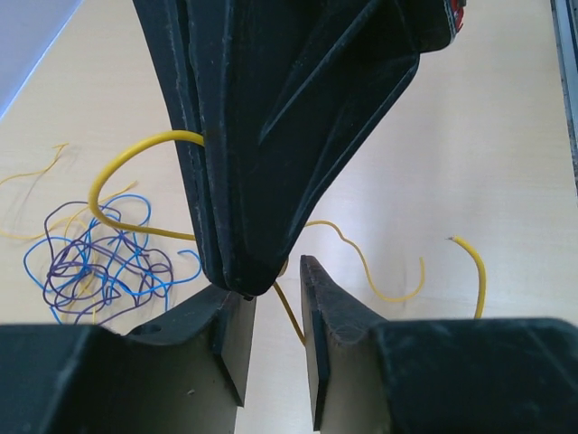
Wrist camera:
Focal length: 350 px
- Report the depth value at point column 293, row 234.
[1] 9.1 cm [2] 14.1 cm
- [1]
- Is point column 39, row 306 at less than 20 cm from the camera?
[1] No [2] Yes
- [1]
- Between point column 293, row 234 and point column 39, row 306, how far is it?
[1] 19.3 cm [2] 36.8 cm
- [2]
